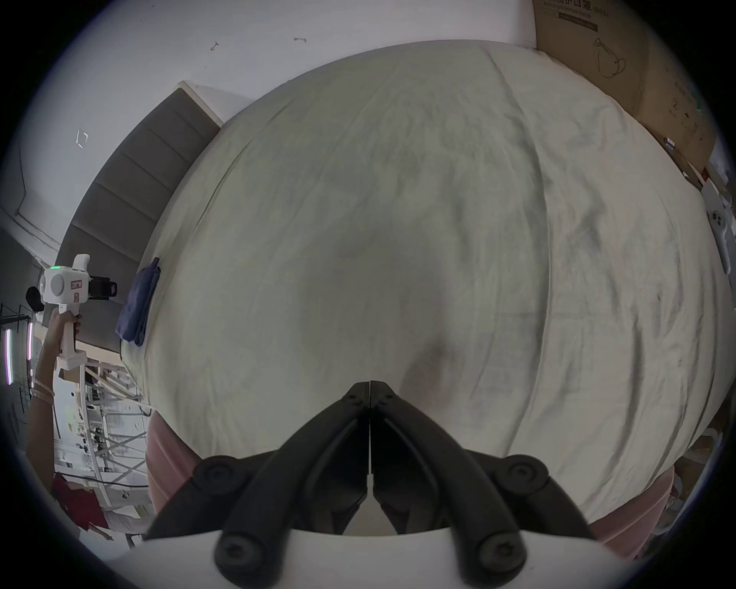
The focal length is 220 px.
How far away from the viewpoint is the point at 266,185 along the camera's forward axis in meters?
0.250

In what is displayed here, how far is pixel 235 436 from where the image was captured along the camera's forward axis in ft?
0.499

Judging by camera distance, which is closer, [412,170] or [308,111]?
[412,170]

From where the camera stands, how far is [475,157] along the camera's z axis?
0.160 metres

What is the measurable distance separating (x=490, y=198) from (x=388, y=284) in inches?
4.25

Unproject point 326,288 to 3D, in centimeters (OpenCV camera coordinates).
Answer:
(-3.2, -0.5, 16.6)

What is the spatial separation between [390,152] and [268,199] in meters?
0.156

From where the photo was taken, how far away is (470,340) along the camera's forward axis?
122mm

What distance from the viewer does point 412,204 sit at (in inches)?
6.47

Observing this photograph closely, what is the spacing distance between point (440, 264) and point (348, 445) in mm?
121

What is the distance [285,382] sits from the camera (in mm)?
153

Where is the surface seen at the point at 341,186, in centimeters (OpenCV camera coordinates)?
(-2.6, -10.7, 19.8)

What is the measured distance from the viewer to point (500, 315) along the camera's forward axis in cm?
12.0

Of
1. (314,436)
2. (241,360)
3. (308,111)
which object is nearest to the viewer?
(314,436)

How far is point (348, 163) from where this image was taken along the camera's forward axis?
20.7 centimetres

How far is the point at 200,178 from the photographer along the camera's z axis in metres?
0.419

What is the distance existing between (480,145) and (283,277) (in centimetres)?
22.9

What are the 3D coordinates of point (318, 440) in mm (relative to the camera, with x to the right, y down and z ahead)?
(-16, 48, 61)

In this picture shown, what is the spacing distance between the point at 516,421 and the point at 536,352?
1.73 inches

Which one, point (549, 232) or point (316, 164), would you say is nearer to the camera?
point (549, 232)

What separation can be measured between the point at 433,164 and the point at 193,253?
1.176 ft

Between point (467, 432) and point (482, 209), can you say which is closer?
point (467, 432)

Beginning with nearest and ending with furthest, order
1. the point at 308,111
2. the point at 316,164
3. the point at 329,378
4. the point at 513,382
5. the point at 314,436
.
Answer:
the point at 314,436 → the point at 513,382 → the point at 329,378 → the point at 316,164 → the point at 308,111
